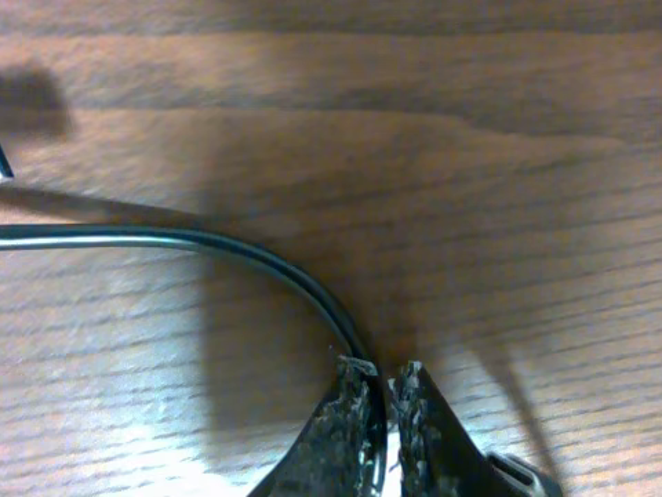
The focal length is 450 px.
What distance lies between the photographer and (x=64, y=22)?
0.091m

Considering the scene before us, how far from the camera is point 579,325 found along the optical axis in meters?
0.094

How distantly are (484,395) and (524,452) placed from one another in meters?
0.017

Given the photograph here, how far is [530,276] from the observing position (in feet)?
0.306

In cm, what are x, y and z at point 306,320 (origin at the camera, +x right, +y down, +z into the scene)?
(-0.5, 1.5, 9.6)

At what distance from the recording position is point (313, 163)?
0.092 m

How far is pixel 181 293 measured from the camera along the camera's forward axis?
97mm

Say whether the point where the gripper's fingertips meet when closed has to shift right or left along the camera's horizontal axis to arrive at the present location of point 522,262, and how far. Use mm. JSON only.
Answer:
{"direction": "right", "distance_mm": 33}

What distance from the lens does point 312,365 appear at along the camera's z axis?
9.7 cm

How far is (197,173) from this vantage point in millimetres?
93

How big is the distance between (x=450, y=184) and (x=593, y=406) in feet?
0.199

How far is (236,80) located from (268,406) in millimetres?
68

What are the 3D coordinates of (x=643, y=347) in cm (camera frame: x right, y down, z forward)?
(7.0, 2.2, 9.4)

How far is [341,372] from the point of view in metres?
0.094

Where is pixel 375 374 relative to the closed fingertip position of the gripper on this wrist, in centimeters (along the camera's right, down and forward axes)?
(0.1, -0.8, 0.1)

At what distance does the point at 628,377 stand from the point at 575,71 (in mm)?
68

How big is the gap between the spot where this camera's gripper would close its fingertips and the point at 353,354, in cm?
1.2

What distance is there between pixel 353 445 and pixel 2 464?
0.079 metres

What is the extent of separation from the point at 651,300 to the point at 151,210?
0.109 metres

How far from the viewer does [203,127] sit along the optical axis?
92 mm

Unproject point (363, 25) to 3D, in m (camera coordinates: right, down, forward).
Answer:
(0.007, -0.044, 0.088)
